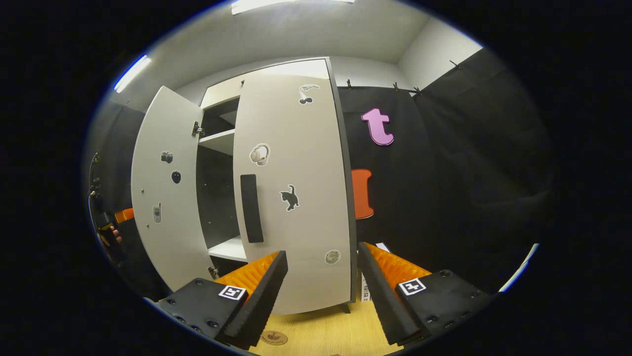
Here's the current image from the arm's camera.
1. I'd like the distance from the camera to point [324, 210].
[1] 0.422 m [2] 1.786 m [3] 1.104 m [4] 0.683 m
[1] 0.422 m
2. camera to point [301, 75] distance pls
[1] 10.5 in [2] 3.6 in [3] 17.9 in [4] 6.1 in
[3] 17.9 in
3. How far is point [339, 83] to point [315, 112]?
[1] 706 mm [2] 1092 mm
[2] 1092 mm
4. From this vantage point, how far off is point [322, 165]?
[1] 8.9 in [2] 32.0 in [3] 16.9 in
[3] 16.9 in
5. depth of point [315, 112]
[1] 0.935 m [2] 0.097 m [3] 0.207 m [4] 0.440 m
[4] 0.440 m
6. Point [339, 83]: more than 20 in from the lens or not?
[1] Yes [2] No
[1] Yes
